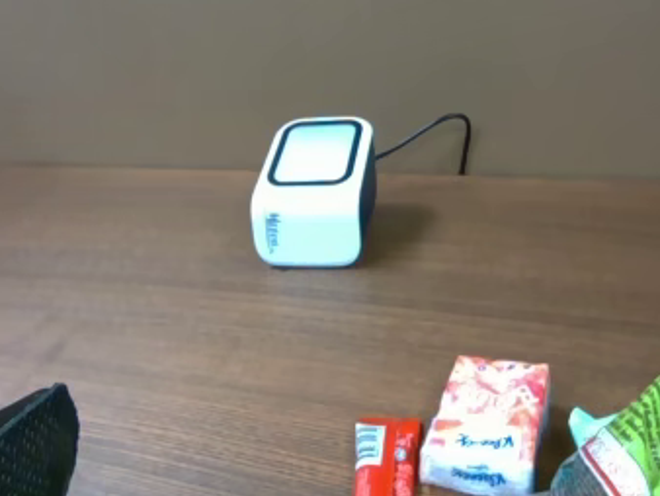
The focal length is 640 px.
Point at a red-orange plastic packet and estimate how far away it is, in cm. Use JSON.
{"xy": [389, 436], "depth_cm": 32.6}
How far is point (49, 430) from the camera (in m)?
0.09
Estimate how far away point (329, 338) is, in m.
0.42
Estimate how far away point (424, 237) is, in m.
0.54
